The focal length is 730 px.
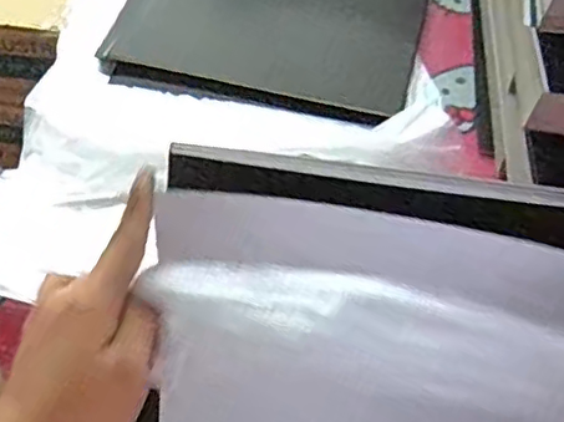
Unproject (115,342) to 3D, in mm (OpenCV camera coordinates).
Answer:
(-79, 62, 342)

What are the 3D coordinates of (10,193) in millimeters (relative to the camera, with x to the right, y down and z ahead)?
(-198, -12, 517)

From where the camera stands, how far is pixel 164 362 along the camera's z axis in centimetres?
37.1

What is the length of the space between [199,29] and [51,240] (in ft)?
0.856

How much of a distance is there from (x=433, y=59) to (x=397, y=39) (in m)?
0.040

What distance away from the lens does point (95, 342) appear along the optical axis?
0.337 metres

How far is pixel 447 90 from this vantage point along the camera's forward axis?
62.1 cm

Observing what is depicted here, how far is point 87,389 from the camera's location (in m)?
0.334

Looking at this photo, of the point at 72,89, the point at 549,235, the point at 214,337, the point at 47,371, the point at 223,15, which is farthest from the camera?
the point at 223,15

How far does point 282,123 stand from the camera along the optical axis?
57.2cm

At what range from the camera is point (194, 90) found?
2.010ft

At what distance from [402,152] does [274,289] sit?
195 millimetres

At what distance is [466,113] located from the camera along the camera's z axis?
60.4cm

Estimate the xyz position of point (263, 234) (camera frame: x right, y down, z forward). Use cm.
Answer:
(-1.0, 1.2, 37.7)

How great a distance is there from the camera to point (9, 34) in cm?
97.6

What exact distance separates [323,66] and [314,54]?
0.018 meters

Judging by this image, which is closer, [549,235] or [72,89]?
[549,235]

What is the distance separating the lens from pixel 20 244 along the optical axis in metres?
0.494

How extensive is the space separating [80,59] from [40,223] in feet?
0.592

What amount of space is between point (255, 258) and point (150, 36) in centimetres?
34.1

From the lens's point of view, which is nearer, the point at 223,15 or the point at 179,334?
the point at 179,334

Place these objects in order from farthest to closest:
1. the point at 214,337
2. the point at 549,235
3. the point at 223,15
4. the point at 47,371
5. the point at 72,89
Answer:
the point at 223,15 > the point at 72,89 > the point at 549,235 > the point at 214,337 > the point at 47,371

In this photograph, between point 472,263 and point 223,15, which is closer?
point 472,263
